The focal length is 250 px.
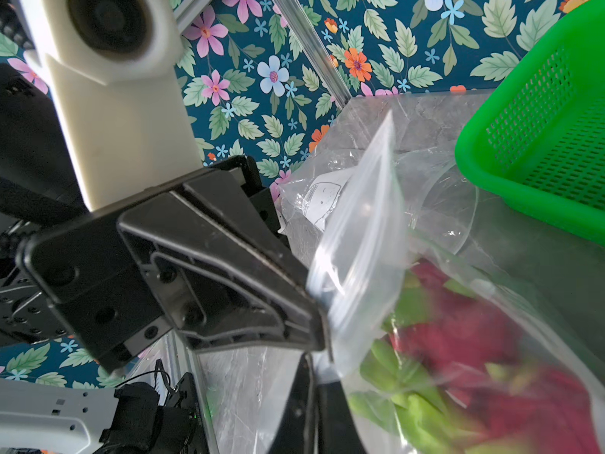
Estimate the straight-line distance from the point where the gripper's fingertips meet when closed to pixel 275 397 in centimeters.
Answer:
36.0

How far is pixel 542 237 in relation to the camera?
0.28 meters

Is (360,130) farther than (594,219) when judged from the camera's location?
Yes

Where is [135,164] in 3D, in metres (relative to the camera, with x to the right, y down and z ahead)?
(-0.062, -0.022, 0.095)

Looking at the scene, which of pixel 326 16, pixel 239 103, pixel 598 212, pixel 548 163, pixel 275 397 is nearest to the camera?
pixel 598 212

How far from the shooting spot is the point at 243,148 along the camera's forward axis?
0.68m

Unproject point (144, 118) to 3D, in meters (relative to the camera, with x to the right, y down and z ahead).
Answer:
(-0.057, -0.037, 0.092)

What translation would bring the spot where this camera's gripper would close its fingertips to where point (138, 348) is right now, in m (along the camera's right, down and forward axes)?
(-0.072, -0.001, 0.014)

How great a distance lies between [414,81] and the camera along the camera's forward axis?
54.3 centimetres

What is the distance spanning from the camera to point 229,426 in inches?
16.63

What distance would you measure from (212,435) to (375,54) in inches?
29.94

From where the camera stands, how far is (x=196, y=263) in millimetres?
87

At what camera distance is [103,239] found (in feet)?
0.29

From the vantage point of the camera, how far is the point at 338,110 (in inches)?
30.13

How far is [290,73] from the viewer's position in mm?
668

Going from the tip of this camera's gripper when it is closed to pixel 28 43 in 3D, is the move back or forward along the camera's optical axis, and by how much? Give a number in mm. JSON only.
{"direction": "back", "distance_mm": 24}

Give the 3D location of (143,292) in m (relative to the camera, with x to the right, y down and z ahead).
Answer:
(-0.064, 0.024, 0.104)

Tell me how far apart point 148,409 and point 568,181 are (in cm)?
64.3

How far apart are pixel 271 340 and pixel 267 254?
26mm

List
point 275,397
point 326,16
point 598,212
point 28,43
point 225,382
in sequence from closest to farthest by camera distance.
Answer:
point 28,43
point 598,212
point 275,397
point 225,382
point 326,16

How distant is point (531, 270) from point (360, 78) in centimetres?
56.2

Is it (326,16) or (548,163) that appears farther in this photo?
(326,16)

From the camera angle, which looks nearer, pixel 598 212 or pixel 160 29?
pixel 160 29

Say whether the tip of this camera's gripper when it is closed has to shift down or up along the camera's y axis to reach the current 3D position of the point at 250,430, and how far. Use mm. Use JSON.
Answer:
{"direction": "down", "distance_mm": 239}

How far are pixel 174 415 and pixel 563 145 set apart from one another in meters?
0.69

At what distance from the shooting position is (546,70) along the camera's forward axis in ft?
0.96

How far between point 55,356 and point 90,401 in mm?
382
